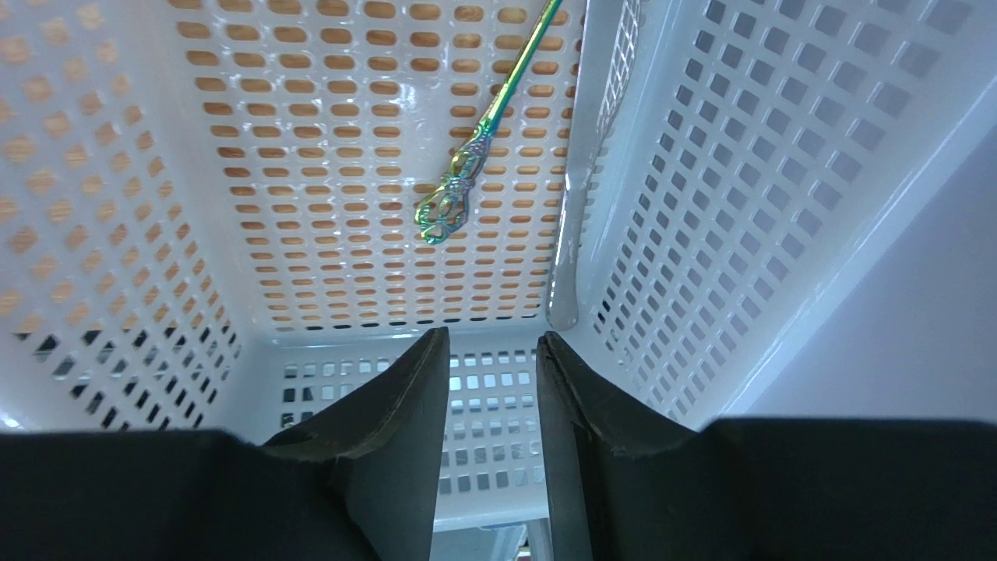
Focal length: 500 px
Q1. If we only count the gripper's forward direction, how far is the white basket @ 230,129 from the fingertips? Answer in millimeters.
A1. The white basket @ 230,129: 92 mm.

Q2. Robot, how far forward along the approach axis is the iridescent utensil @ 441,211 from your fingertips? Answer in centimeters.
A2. The iridescent utensil @ 441,211: 9.6 cm.

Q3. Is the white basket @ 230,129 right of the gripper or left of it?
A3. It's left for the white basket @ 230,129.

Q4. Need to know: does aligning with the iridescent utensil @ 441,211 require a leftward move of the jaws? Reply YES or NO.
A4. YES

